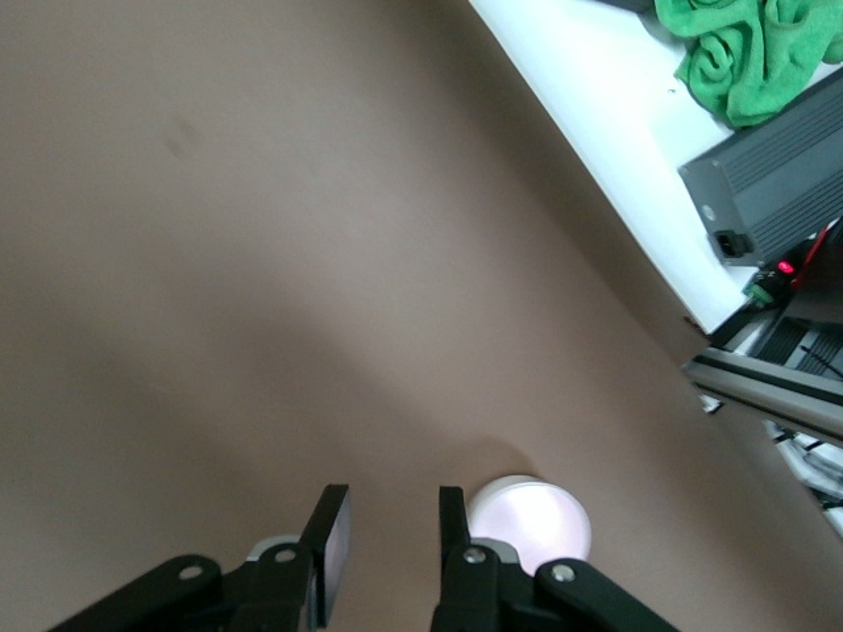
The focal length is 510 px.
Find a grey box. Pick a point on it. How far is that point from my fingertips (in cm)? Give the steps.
Where the fingertips would meet: at (393, 514), depth ≈ 16.4 cm
Grey box: at (779, 184), depth ≈ 48.3 cm
Ahead = object depth − fingertip depth = 48.3 − 16.4 = 31.9 cm
Right of the fingertips ≈ 34.8 cm
Down from the fingertips ≈ -19.3 cm
Straight-line distance = √(ahead² + right² + down²) = √(31.9² + 34.8² + (-19.3)²) = 51.0 cm
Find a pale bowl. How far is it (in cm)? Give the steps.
Pixel: (534, 518)
Edges: (478, 492), (587, 556)
Size in the image = √((587 − 478)² + (556 − 492)²) = 126 px
Actual size ≈ 12.7 cm
Distance from the camera = focal length × actual size / size in the image = 510 × 12.7 / 126 = 51.4 cm
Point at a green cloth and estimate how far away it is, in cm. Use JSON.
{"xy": [744, 53], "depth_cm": 49.4}
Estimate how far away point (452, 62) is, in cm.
47.0
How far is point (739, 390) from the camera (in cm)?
46.5
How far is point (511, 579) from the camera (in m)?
0.114
